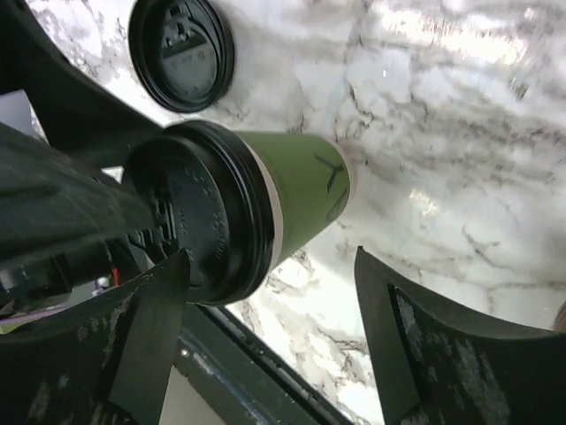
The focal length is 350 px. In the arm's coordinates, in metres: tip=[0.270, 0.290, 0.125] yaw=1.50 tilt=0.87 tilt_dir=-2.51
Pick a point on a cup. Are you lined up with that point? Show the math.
Cup: at (240, 198)
Spot straight below the gripper: (271, 260)
Gap right in the image ≈ -0.009 m
Gap up in the image ≈ 0.027 m
Image right, in the arm's axes = (cos(yaw), sin(yaw)) = (cos(1.50), sin(1.50)) = (0.071, 0.997)
Image up, in the arm's axes = (-sin(yaw), cos(yaw)) = (-0.997, 0.071)
Move = gap right · image right + gap up · image up = -0.009 · (0.071, 0.997) + 0.027 · (-0.997, 0.071) = (-0.028, -0.007) m
Goal = tip + move = (0.270, 0.290) + (-0.028, -0.007) = (0.242, 0.283) m
Length of the move = √((-0.028)² + (-0.007)²) = 0.029 m
Lined up (within 0.02 m)? 0.029 ≥ 0.02, so no
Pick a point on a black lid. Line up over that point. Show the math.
Black lid: at (181, 43)
Spot straight below the gripper: (271, 260)
Gap right in the image ≈ -0.157 m
Gap up in the image ≈ 0.121 m
Image right, in the arm's axes = (cos(yaw), sin(yaw)) = (cos(1.50), sin(1.50)) = (0.071, 0.997)
Image up, in the arm's axes = (-sin(yaw), cos(yaw)) = (-0.997, 0.071)
Move = gap right · image right + gap up · image up = -0.157 · (0.071, 0.997) + 0.121 · (-0.997, 0.071) = (-0.132, -0.148) m
Goal = tip + move = (0.270, 0.290) + (-0.132, -0.148) = (0.138, 0.142) m
Length of the move = √((-0.132)² + (-0.148)²) = 0.198 m
Lined up before moving (within 0.02 m)? 0.198 ≥ 0.02, so no
